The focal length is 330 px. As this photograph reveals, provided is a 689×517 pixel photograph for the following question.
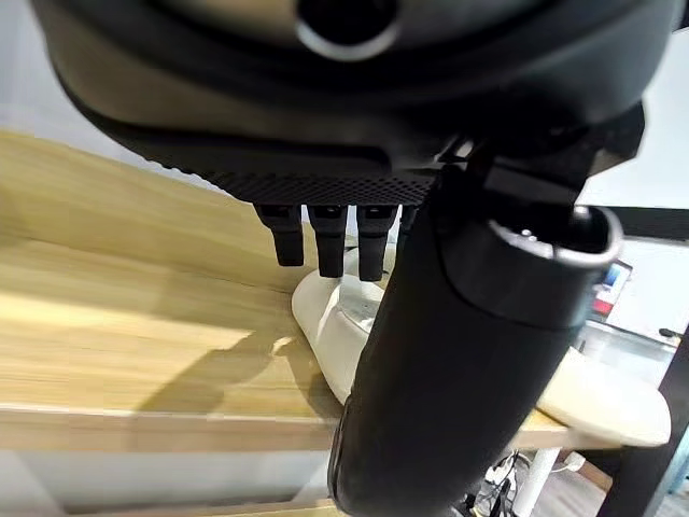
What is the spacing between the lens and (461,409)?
6.9 cm

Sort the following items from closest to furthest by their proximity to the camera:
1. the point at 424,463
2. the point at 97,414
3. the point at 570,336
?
the point at 570,336 → the point at 424,463 → the point at 97,414

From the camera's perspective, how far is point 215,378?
15.8 centimetres

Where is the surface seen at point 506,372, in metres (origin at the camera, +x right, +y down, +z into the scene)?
(0.028, 0.019, 0.062)

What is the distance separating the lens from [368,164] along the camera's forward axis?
0.060m

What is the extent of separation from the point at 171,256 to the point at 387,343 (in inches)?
12.36

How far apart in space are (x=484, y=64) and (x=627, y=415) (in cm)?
26.2

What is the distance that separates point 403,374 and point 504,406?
0.070 ft

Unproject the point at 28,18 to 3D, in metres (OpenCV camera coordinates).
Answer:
(-0.291, -0.222, 0.275)

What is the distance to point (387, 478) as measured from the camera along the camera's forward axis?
90 mm

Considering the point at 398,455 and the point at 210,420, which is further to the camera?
the point at 210,420

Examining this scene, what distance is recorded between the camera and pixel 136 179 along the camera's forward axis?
299 millimetres

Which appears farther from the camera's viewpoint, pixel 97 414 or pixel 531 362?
pixel 97 414

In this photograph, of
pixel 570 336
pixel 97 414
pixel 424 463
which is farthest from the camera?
pixel 97 414

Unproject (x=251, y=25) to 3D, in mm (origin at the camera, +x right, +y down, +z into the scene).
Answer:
(-14, -32, 42)

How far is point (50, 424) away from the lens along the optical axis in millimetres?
112

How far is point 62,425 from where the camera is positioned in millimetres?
114

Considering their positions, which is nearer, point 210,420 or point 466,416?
point 466,416

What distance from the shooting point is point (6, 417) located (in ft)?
0.346

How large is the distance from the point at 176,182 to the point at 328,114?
31.9 centimetres

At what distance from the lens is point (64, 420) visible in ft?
0.373

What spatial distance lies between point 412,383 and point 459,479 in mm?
33

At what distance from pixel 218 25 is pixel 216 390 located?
145mm
